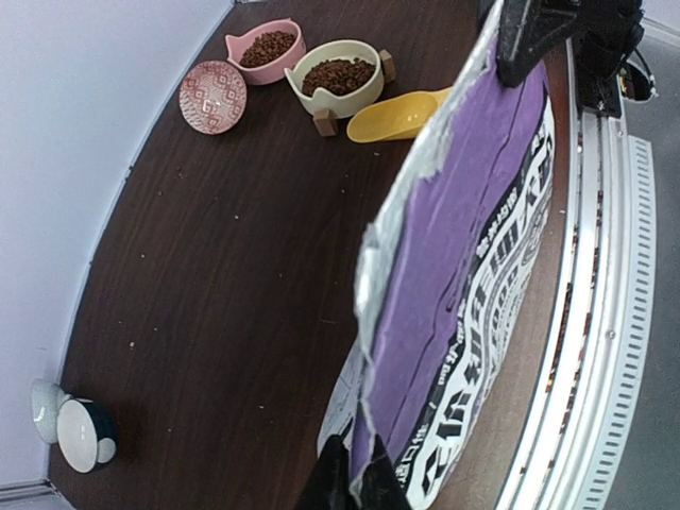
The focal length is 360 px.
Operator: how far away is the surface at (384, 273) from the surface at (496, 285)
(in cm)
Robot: About 10.1 centimetres
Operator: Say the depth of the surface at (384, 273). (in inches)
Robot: About 2.9 inches
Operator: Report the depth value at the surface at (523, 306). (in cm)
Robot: About 35.5 centimetres
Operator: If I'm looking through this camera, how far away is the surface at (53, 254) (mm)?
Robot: About 474 millimetres
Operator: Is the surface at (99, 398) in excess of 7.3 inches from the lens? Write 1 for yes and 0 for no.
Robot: 1
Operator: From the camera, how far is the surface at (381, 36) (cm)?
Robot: About 51.2 centimetres
